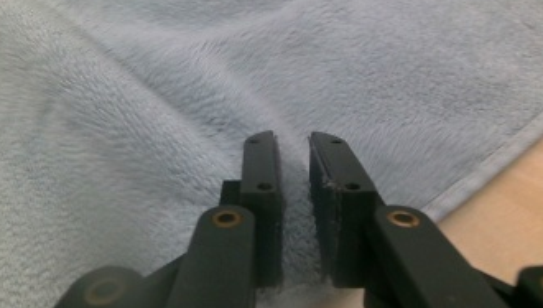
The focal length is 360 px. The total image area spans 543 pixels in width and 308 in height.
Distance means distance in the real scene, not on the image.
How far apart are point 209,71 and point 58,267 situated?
0.096 metres

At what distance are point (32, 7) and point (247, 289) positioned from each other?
20.3 cm

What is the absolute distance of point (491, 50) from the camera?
16.8cm

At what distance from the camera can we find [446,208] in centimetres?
11.5

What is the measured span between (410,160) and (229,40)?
0.101 metres

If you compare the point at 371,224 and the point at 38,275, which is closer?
the point at 371,224

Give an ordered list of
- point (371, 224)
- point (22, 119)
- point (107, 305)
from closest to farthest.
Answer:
point (107, 305), point (371, 224), point (22, 119)

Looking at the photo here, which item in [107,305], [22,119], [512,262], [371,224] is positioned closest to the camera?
[107,305]

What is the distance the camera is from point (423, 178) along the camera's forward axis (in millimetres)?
122

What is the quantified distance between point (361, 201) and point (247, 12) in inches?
5.43

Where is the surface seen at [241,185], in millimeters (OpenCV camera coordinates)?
(-7, 7, 80)

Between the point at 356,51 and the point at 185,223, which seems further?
the point at 356,51

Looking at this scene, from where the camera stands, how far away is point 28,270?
0.104m

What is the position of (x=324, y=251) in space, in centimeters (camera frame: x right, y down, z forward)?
(1.3, 2.3, 8.7)

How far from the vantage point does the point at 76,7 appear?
0.607 feet

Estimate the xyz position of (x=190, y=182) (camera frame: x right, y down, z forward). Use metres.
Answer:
(-0.026, 0.009, 0.115)

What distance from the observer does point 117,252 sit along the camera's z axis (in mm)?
108

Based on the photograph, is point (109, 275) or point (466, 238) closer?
point (109, 275)

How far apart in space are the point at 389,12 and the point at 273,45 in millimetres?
62

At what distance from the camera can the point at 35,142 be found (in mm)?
138

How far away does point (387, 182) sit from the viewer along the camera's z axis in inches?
4.85

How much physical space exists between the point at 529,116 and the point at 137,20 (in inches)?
7.20

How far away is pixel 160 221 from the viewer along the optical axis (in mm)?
112
